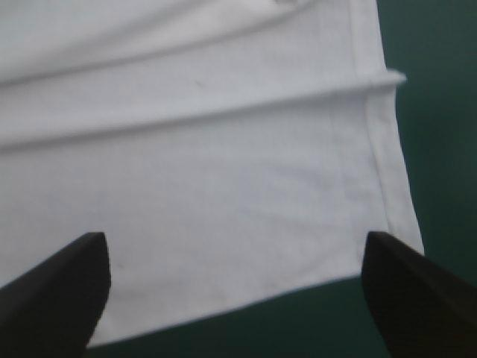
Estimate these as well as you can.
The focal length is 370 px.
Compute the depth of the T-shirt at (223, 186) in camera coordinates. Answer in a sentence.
In this image, the depth of the T-shirt at (223, 186) is roughly 26.8 centimetres.

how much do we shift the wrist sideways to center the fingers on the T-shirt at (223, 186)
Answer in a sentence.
The lateral move that lines the hand up with the T-shirt at (223, 186) is 0.9 centimetres to the left.

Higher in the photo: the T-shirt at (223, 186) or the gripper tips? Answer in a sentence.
The T-shirt at (223, 186) is higher in the photo.

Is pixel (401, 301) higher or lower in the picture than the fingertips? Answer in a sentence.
Pixel (401, 301) is lower in the picture.

